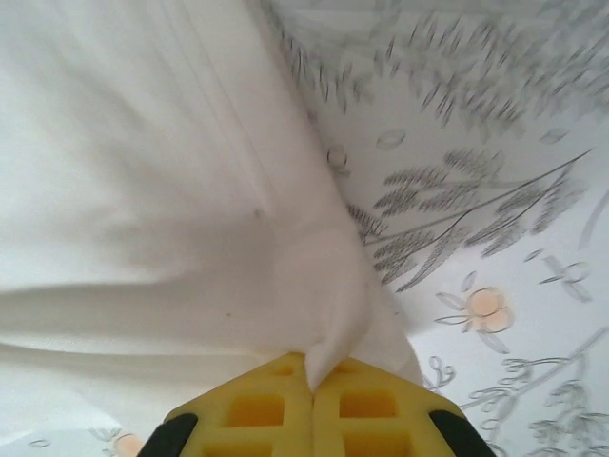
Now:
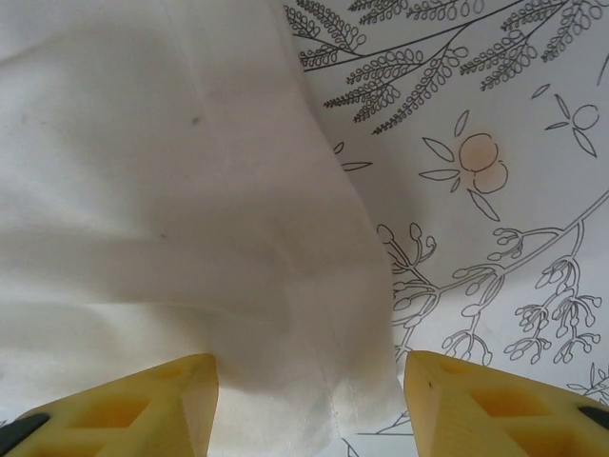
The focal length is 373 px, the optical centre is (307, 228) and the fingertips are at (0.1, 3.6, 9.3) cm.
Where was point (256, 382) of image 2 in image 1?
out of view
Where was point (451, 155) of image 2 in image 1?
[461, 305]
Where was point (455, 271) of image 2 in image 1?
[472, 393]
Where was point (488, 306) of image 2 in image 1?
[505, 421]
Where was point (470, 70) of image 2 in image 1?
[472, 244]
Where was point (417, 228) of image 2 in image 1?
[435, 360]
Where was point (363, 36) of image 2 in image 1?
[385, 225]
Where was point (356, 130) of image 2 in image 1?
[383, 290]
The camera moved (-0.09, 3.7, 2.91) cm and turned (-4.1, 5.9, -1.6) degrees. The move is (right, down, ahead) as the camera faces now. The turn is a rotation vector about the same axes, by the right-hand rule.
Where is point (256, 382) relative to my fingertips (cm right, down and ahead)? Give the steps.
Same point in image 1: out of view, so can't triangulate
Estimated depth ≈ 10.8 cm
Right of the camera = (x − centre x) × depth / focal length = (256 − 307) × 10.8 / 373 = -1.5 cm
Down from the camera = (y − centre y) × depth / focal length = (382 − 228) × 10.8 / 373 = 4.5 cm
From the fingertips = (right, down, depth) − fingertips = (-1.5, 4.5, 10.8) − (0.1, 3.6, 9.3) = (-1.6, 0.9, 1.5) cm
Between the fingers? maybe
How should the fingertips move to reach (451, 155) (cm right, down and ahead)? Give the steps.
Same point in image 1: (461, 305)
Lens distortion: small
Corrected for the turn = (461, 305) rotated by (4.1, -5.9, 1.6) degrees = (414, 279)
Parallax in y = 279 − 155 = 124 px
Pixels from centre = 279 − 228 = 51 px
Depth = (focal length × move down − pixels from centre × move ahead) / parallax = (373 × 3.7 − 51 × 2.91) / 124 = (1380.1 − 148.41) / 124 = 1231.69 / 124 = 9.9 cm
Right of the camera = (x − centre x) × depth / focal length = (451 − 307) × 9.9 / 373 = 3.8 cm
Down from the camera = (y − centre y) × depth / focal length = (155 − 228) × 9.9 / 373 = -1.9 cm
From the fingertips = (right, down, depth) − fingertips = (3.8, -1.9, 9.9) − (0.1, 3.6, 9.3) = (3.7, -5.5, 0.6) cm
Between the fingers? no
